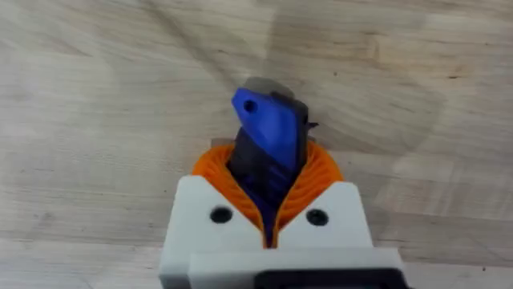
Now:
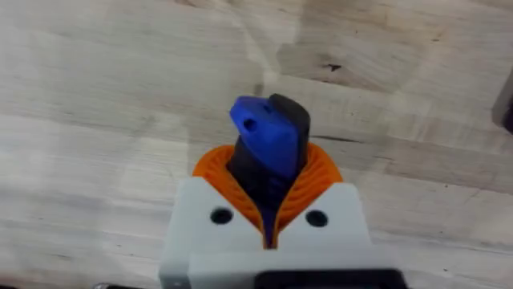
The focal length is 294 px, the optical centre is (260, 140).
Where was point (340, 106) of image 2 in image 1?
hidden
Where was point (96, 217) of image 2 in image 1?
out of view
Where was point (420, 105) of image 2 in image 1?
[438, 167]
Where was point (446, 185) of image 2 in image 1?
[483, 269]
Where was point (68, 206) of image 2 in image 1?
out of view
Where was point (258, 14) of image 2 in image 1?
[185, 60]
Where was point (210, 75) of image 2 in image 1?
[128, 150]
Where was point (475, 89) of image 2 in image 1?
out of view
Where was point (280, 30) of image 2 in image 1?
[221, 79]
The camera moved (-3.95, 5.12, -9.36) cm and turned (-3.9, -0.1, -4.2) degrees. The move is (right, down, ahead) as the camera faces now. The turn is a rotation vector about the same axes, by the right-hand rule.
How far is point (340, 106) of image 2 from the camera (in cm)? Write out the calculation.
Same point in image 1: hidden, so can't triangulate
Estimated depth ≈ 30.7 cm
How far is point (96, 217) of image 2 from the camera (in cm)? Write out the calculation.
Same point in image 1: out of view, so can't triangulate
Estimated depth ≈ 36.6 cm
